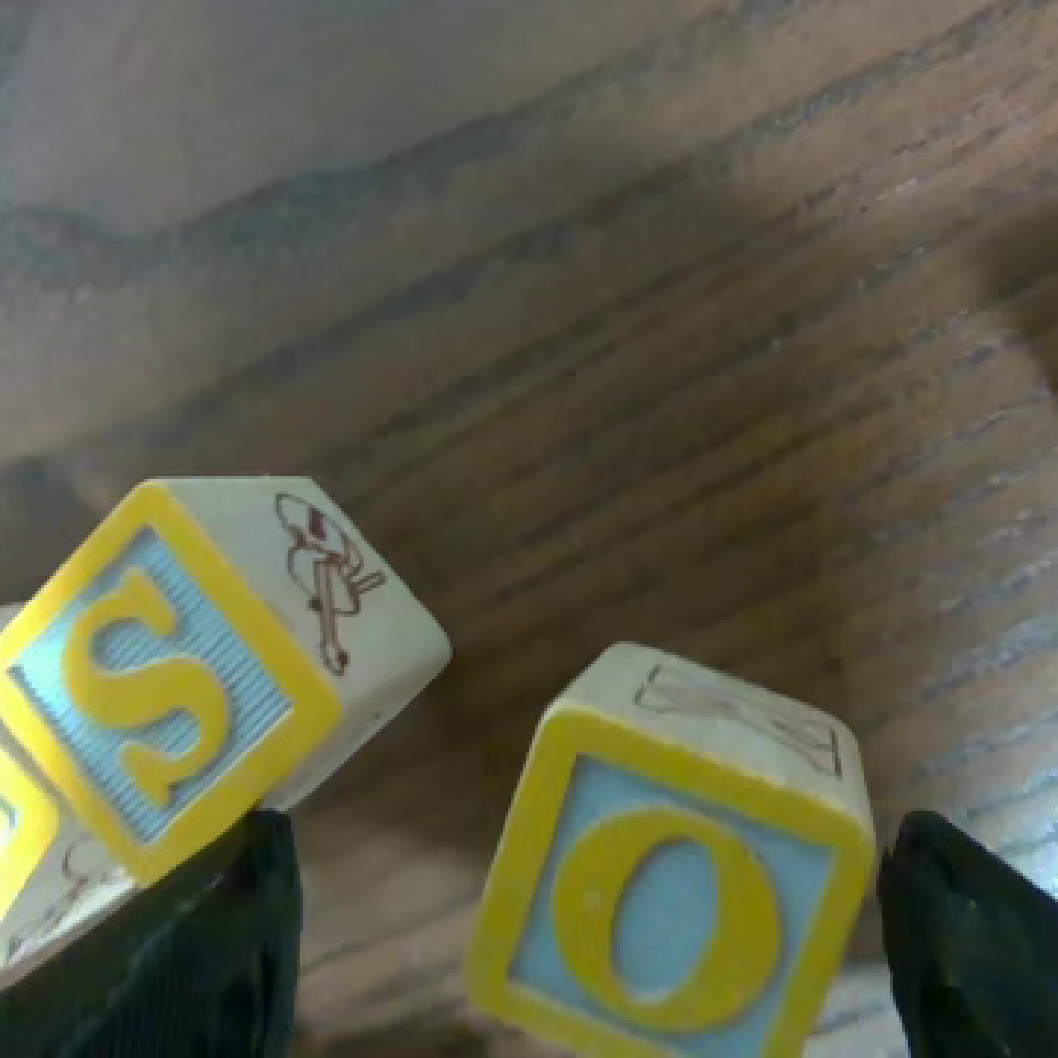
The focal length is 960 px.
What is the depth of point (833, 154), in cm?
10.4
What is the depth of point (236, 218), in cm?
12.0
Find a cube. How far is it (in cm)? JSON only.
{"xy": [227, 645], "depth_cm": 8.8}
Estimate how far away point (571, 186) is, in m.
0.11
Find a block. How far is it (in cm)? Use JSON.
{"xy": [677, 883], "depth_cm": 8.0}
